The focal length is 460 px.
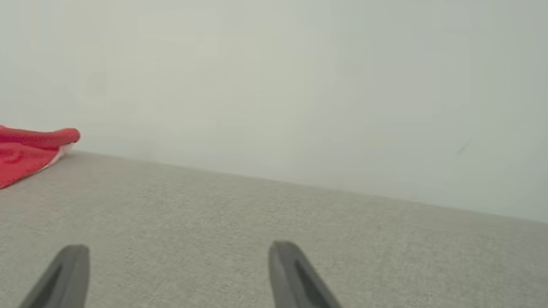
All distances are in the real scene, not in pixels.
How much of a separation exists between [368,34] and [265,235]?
294 mm

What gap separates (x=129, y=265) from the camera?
0.922 feet

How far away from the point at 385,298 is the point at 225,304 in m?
0.090

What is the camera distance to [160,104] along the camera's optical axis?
25.84 inches

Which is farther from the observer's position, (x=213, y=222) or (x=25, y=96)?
(x=25, y=96)

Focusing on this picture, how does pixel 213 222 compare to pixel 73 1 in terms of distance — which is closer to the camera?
pixel 213 222

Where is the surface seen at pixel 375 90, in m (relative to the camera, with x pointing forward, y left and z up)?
(0.542, -0.110, 0.067)

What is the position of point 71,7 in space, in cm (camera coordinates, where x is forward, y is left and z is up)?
(66.6, 29.5, 21.5)

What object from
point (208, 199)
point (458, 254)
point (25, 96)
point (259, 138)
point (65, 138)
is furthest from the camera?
point (25, 96)

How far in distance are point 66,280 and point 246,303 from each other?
17.4 cm

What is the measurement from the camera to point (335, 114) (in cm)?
56.6

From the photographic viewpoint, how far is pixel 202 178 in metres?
0.436

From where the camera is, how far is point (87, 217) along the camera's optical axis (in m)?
0.346

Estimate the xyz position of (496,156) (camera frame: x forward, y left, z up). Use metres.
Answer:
(0.515, -0.230, -0.006)

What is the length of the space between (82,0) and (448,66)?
0.489 m

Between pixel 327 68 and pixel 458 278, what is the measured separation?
1.083ft

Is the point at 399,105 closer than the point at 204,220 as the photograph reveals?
No

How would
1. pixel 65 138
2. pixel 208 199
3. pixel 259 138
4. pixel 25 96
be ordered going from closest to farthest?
1. pixel 208 199
2. pixel 65 138
3. pixel 259 138
4. pixel 25 96

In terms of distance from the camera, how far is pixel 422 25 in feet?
1.669

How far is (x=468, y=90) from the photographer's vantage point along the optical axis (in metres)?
0.509

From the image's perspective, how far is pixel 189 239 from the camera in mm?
314

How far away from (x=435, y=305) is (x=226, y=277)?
0.119 m

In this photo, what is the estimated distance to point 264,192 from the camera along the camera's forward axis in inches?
15.68
